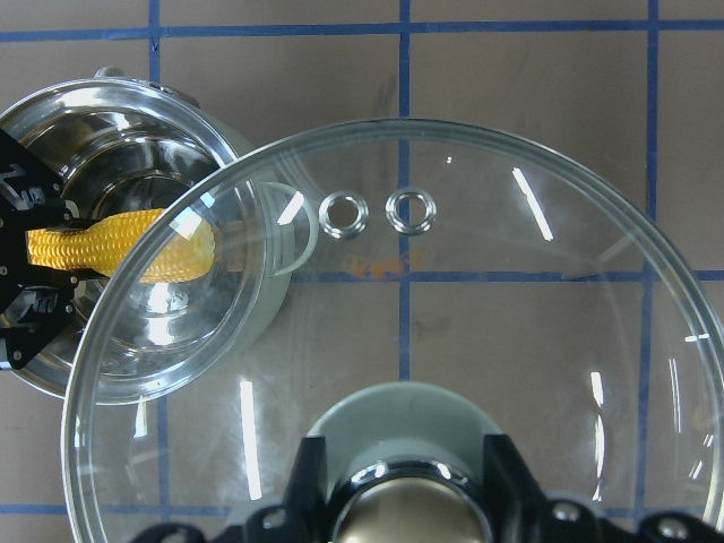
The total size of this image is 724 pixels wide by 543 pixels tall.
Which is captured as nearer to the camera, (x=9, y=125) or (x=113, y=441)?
(x=113, y=441)

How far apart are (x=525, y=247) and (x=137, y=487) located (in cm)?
28.4

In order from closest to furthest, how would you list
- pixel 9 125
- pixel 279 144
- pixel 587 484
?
pixel 279 144 → pixel 9 125 → pixel 587 484

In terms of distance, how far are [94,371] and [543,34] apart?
47.9 centimetres

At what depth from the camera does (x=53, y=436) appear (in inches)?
20.75

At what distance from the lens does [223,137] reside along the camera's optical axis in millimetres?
373

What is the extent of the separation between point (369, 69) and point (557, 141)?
19.2cm

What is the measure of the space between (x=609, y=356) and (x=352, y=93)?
34.3cm

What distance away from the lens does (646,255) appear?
0.186 m

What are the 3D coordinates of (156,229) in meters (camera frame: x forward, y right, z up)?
(0.186, -0.075, 0.014)

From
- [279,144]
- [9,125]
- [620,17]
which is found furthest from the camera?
[620,17]

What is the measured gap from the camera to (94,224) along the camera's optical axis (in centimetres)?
40.6

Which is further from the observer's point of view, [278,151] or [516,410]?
[516,410]

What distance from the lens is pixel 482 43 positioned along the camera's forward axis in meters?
0.496

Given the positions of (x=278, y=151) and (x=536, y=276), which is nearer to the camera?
(x=278, y=151)

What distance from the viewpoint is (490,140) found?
0.188 m

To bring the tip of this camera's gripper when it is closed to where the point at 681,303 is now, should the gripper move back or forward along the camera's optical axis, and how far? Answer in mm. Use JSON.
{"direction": "forward", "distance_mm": 25}

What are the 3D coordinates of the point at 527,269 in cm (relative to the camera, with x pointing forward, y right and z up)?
(49.1, 14.9, -0.2)

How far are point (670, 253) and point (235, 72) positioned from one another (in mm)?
437

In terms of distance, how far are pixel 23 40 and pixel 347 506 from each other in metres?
0.577

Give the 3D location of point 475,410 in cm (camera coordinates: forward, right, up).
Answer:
(15.7, 3.2, -4.3)

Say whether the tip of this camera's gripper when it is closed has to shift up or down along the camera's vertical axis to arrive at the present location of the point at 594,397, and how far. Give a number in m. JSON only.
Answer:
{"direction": "down", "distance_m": 0.055}

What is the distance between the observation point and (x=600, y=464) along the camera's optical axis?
1.459ft

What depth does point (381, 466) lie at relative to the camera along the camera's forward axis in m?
0.135

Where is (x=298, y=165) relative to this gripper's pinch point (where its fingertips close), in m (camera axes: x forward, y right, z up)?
(0.037, -0.037, 0.099)

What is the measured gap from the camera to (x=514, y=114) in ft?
1.637

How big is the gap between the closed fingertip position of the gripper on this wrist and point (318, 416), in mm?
208
